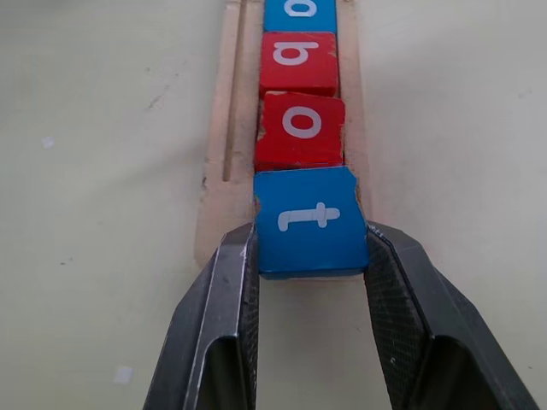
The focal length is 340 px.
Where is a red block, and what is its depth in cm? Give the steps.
Location: (299, 61)
Edges: (261, 64), (337, 64)
Apparent size = 337 − 261 = 76 px
Real size ≈ 2.8 cm
Depth = focal length × real size / apparent size = 340 × 2.8 / 76 = 12.5 cm
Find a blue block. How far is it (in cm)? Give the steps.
Location: (310, 221)
Edges: (257, 227), (363, 219)
Apparent size = √((363 − 257)² + (227 − 219)²) = 106 px
Real size ≈ 3.0 cm
Depth = focal length × real size / apparent size = 340 × 3.0 / 106 = 9.6 cm
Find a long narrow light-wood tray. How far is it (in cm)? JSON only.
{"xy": [226, 207], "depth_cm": 11.4}
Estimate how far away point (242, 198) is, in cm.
11.6
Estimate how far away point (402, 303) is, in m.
0.066
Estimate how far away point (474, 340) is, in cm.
5.7
